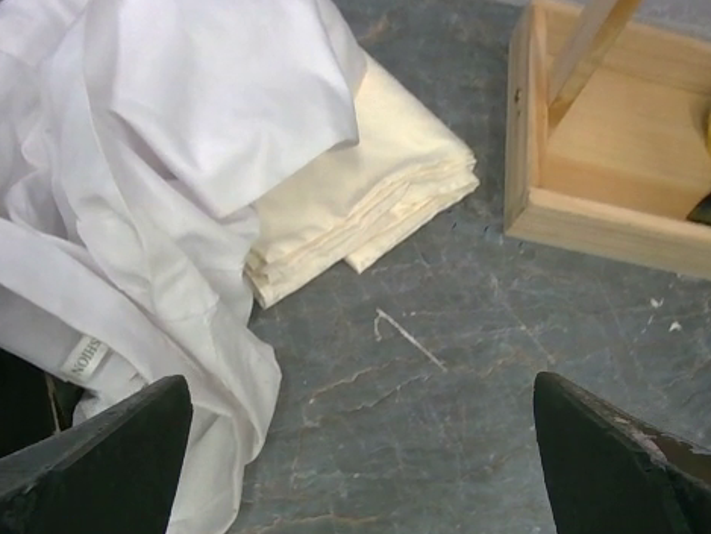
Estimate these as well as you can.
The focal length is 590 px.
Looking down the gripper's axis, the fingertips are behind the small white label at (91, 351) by 9.9 centimeters.
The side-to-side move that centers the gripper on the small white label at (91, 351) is 14.0 centimeters to the left.
